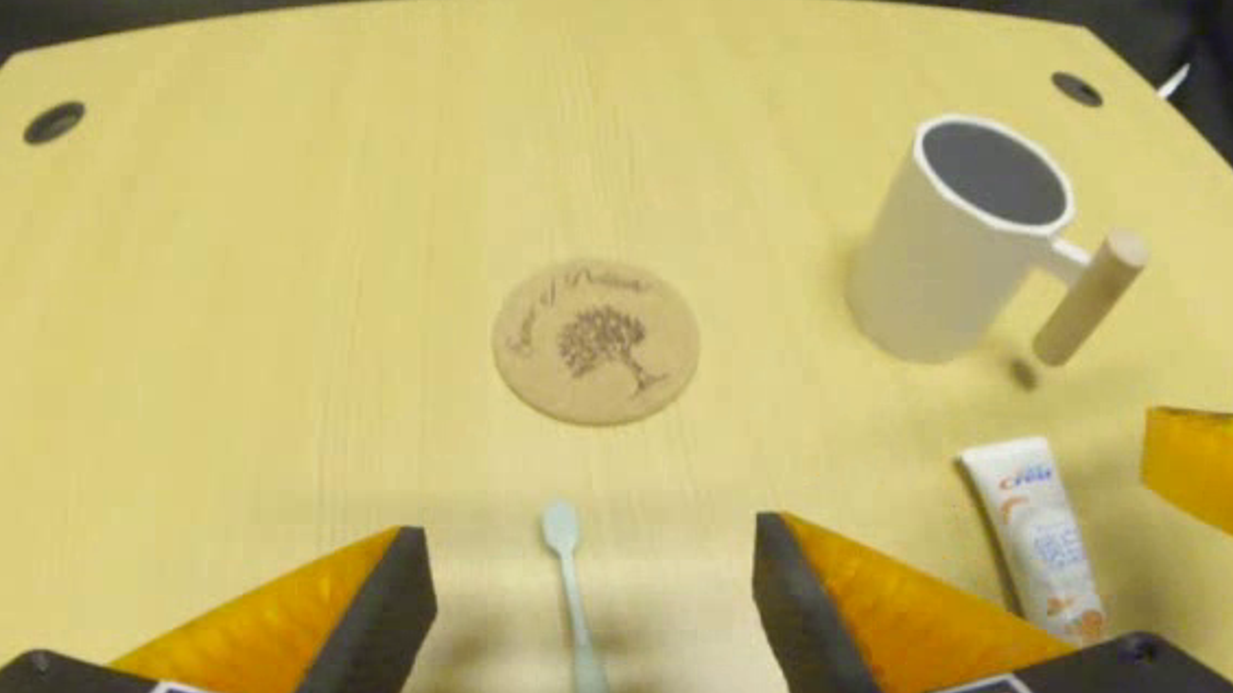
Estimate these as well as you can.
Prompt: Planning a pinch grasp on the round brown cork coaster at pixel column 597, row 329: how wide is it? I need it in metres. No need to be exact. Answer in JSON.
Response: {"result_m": 0.10}

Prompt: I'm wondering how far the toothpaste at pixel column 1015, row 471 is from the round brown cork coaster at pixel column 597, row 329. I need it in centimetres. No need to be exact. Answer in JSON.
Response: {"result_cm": 23}

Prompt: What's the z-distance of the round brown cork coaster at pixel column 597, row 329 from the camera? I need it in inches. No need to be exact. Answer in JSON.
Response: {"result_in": 14}

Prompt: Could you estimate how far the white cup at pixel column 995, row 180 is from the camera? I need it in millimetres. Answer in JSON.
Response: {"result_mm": 322}

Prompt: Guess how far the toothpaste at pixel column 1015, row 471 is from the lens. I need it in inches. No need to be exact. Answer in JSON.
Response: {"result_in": 11}

